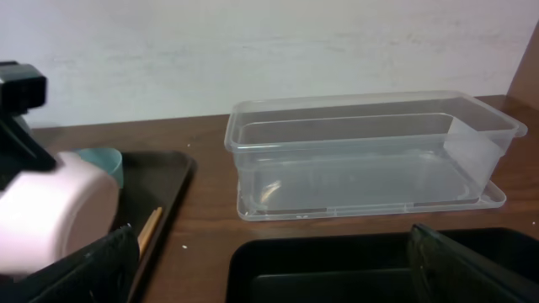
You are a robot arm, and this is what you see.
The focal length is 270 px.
measured fingertip distance to the wooden chopstick at pixel (145, 236) = 26.3 cm
required lateral move for the black tray at pixel (347, 268) = right
Cam-frame TCP up/down to face the black tray at pixel (347, 268) = down
camera-to-light blue bowl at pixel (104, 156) distance = 41.1 cm
L/R of the light blue bowl w.r.t. gripper = left
measured depth of the black tray at pixel (347, 268) = 26.1 cm
